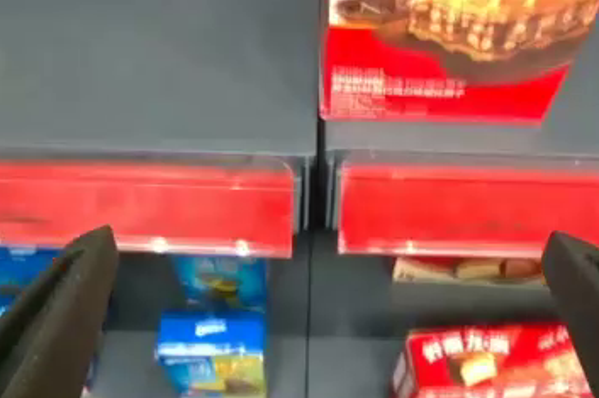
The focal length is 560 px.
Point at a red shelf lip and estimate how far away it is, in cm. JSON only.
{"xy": [179, 205], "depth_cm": 24.3}
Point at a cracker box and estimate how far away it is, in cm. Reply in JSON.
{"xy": [457, 33], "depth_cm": 20.2}
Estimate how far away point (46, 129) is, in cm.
24.6
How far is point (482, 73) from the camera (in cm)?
21.7
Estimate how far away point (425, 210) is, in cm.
23.9
